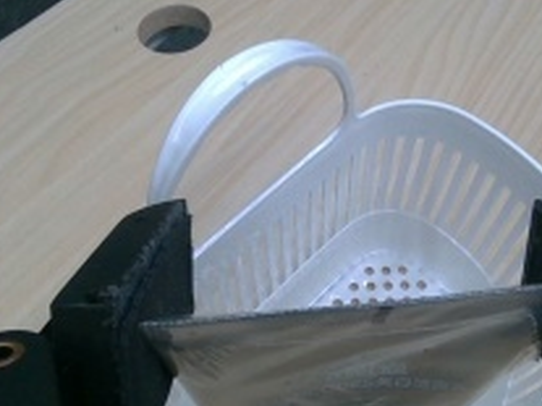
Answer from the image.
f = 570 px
Identify whichever of point [349, 255] and point [242, 176] lies farther from the camera.
point [242, 176]
What's the camera's distance to point [3, 373]?
6.5 centimetres
Looking at this photo, what's the depth of point [517, 69]?
36.2 centimetres
